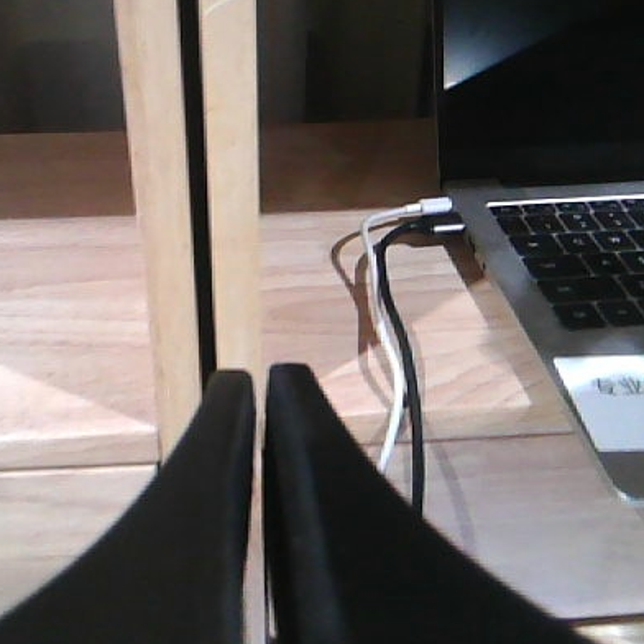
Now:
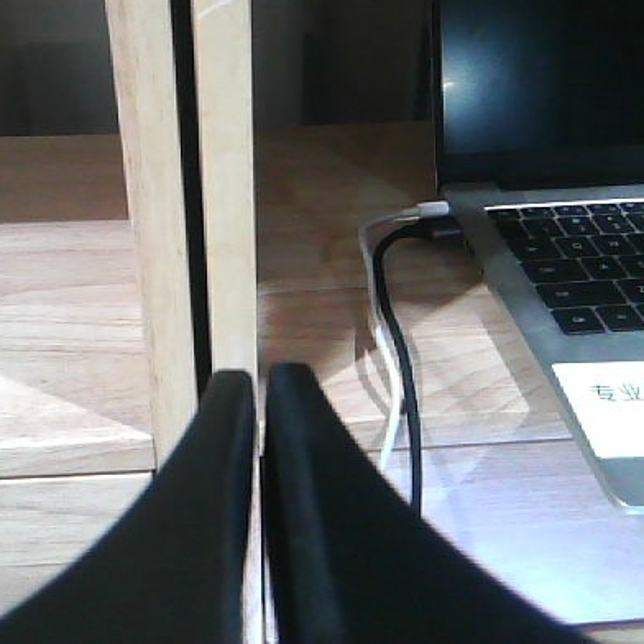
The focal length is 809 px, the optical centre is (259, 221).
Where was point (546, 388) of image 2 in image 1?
[547, 382]
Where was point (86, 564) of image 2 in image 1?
on the gripper
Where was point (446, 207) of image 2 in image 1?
[448, 203]
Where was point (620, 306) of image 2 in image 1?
[620, 301]
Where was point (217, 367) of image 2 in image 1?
[221, 361]
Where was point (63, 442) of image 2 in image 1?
[69, 434]
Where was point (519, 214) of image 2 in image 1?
[521, 210]
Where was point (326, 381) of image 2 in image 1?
[328, 376]
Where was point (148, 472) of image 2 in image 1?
[153, 464]
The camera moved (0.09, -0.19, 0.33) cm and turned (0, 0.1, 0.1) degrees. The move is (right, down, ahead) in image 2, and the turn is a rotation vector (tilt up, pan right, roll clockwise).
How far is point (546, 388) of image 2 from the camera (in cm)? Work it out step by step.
Match in image 1: (547, 382)
Lens distortion: small
Without the rotation = (547, 382) rotated by (0, -0.1, -0.1) degrees = (546, 381)
Parallax in y = 381 - 388 = -7 px, too small to triangulate
Depth by eye: about 33.3 cm
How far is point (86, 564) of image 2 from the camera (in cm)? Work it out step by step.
Match in image 1: it moves with the camera, so can't triangulate
Depth by eye: about 7.0 cm
